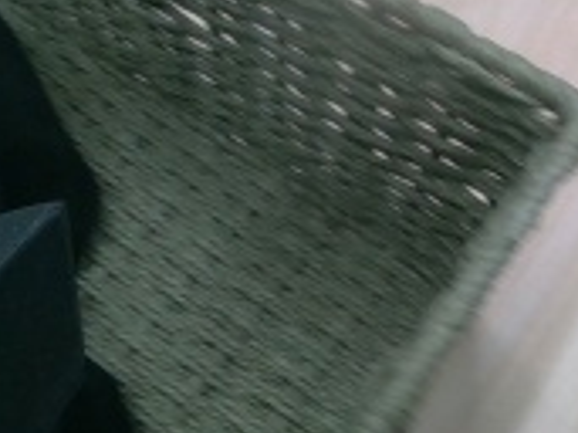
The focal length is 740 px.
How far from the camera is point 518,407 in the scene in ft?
0.829

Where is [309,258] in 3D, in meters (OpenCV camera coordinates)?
(0.008, 0.015, 0.271)

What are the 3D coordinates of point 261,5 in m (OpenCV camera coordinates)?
(-0.008, -0.062, 0.212)

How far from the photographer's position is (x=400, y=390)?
128mm

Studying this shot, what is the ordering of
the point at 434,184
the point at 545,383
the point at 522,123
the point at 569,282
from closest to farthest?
the point at 522,123 → the point at 434,184 → the point at 545,383 → the point at 569,282

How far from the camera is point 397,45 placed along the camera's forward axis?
18.7cm

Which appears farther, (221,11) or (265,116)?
(265,116)

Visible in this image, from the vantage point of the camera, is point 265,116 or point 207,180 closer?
point 265,116

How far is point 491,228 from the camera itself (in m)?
0.147

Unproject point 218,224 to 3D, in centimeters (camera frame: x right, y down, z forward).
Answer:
(-2.6, 0.3, 27.7)

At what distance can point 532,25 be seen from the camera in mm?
354

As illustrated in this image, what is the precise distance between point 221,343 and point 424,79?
11.7cm

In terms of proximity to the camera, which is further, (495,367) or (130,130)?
(130,130)

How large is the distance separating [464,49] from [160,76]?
0.148 meters

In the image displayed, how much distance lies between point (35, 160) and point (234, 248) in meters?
0.075

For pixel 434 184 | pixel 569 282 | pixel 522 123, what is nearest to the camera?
pixel 522 123

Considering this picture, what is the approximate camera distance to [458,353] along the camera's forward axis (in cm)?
26.2

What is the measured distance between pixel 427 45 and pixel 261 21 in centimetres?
5.8

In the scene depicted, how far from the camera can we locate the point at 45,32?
320mm

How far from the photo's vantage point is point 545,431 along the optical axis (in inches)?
9.81

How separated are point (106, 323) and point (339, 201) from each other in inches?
3.61

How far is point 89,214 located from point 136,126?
0.161ft

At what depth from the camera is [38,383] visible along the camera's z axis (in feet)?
0.280
